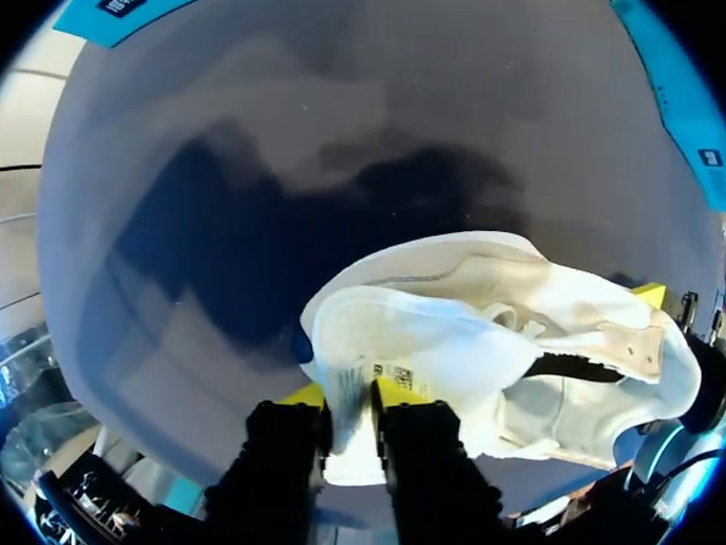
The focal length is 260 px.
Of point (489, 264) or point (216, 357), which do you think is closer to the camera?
point (489, 264)

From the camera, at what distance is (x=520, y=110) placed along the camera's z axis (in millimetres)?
130

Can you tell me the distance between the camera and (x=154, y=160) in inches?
5.63

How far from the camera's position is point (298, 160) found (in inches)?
5.67

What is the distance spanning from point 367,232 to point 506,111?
0.131 m

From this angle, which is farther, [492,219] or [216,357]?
[216,357]

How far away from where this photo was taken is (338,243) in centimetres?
15.4

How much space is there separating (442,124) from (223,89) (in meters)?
0.155

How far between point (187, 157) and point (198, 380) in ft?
0.613

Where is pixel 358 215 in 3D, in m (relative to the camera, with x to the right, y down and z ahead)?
(-0.003, -0.033, 0.150)

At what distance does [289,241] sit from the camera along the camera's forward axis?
0.506 ft

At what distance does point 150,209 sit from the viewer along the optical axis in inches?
5.96

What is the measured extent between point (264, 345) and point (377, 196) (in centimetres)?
12.7

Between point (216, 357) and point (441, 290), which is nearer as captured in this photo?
point (441, 290)

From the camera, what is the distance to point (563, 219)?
144mm

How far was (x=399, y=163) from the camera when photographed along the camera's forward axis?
143 mm

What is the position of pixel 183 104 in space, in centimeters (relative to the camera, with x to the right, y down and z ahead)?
(-13.9, -13.4, 13.4)

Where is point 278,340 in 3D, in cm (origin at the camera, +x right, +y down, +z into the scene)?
(-5.8, 4.7, 16.9)

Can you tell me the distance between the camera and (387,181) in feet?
0.477

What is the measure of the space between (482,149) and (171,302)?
0.835 ft

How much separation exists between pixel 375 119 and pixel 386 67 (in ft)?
0.137
